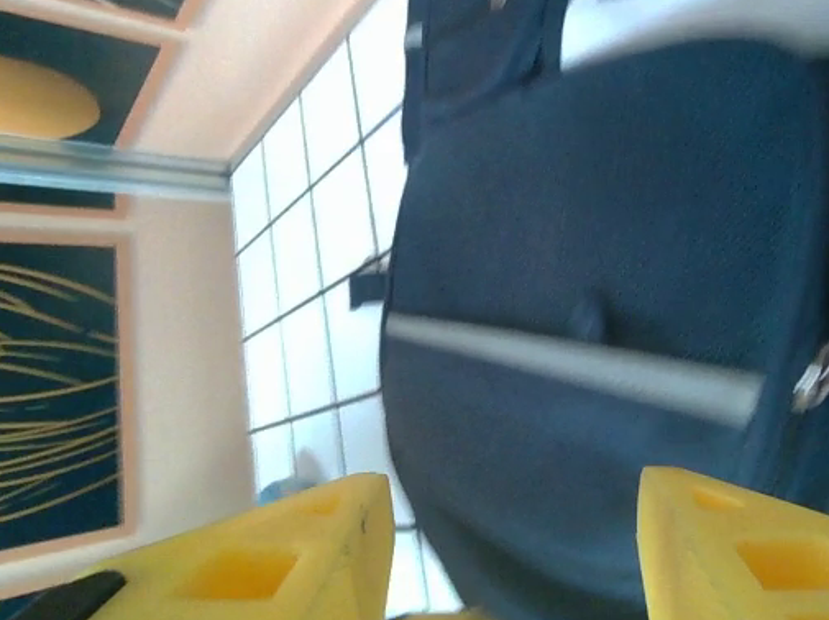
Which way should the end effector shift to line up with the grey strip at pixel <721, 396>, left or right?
Right
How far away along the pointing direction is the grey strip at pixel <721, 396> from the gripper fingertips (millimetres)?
65 mm
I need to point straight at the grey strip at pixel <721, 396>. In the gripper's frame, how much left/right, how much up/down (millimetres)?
Right 54 mm, down 32 mm
